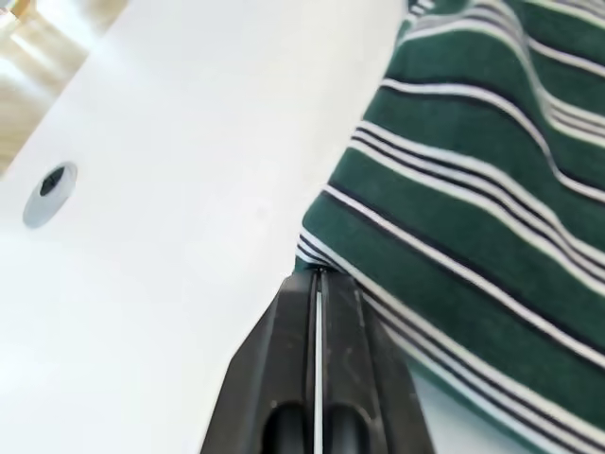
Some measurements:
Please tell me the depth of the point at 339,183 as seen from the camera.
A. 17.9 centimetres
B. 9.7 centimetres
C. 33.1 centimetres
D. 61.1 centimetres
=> B
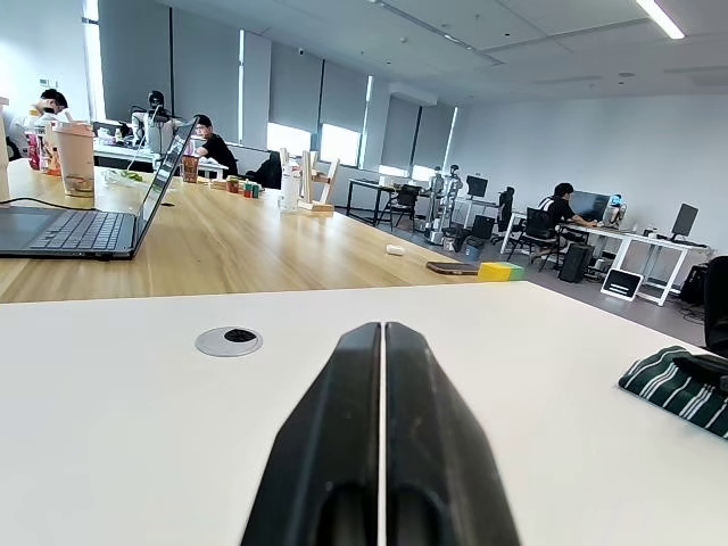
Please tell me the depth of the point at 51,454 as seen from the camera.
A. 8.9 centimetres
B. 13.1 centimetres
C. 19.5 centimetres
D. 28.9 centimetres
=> C
